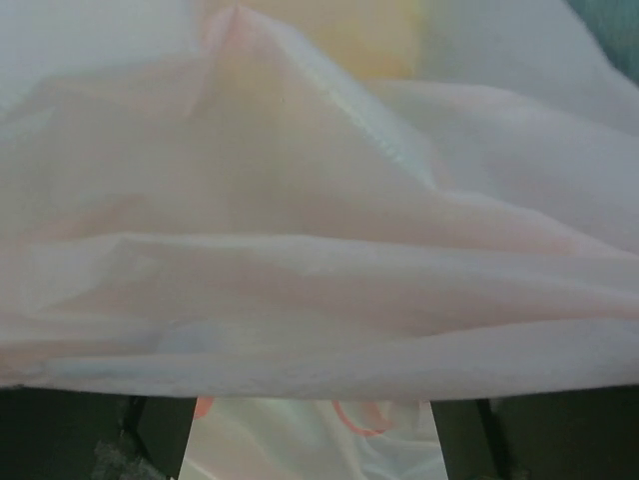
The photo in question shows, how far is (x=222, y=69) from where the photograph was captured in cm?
18.3

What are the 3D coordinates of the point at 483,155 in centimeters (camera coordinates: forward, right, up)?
(18.0, 7.7, 3.9)

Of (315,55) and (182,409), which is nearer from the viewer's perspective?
(182,409)

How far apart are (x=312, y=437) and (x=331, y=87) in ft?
0.650

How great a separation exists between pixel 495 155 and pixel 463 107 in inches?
1.04

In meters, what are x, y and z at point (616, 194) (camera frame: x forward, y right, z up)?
(0.171, 0.132, 0.021)

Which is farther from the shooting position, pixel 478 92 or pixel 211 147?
pixel 211 147

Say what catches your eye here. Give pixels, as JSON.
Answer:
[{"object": "bag", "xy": [319, 251]}]

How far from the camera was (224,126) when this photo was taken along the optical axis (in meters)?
0.195

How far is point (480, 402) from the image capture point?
88 millimetres

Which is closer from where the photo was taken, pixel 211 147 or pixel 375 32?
pixel 375 32

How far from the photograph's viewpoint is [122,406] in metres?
0.078

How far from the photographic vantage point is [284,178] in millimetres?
196

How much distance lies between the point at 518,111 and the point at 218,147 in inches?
5.61

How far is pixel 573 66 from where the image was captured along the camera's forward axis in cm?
16.0

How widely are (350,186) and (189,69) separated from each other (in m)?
0.095

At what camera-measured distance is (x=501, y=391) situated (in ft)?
0.251

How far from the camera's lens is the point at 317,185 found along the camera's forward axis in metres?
0.193
